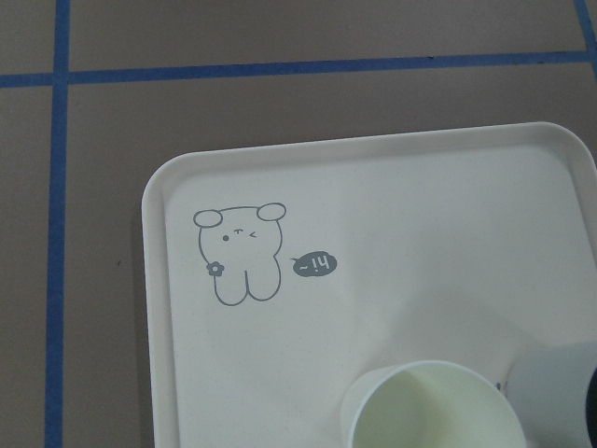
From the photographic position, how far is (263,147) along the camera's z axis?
0.939 ft

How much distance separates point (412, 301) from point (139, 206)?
0.187 meters

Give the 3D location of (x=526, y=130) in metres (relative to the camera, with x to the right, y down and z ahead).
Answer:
(0.163, -0.069, 0.310)

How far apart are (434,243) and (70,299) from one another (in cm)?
23.4

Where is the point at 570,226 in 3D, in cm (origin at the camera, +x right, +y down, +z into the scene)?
(18.9, 0.0, 30.2)

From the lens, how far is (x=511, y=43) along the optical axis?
33.5 cm

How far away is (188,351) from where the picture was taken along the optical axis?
0.262m

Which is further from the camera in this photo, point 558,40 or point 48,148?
point 558,40

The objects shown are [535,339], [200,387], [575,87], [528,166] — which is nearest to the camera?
[200,387]

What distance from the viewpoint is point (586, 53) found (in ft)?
1.113

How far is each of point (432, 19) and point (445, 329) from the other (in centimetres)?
23.3

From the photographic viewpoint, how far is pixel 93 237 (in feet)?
0.900

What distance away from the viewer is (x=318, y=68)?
31.6 cm

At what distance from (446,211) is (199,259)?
0.169 m

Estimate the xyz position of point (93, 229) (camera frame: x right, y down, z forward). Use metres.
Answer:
(-0.130, 0.002, 0.276)

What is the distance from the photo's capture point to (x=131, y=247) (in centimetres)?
27.5

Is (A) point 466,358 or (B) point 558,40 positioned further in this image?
(B) point 558,40

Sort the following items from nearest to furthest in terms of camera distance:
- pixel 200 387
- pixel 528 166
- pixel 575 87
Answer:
pixel 200 387 < pixel 528 166 < pixel 575 87

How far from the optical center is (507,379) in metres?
0.273

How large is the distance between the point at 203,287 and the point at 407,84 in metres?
0.205

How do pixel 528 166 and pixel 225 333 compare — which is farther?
pixel 528 166

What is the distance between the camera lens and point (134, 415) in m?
0.253

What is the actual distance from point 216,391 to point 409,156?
0.653 feet
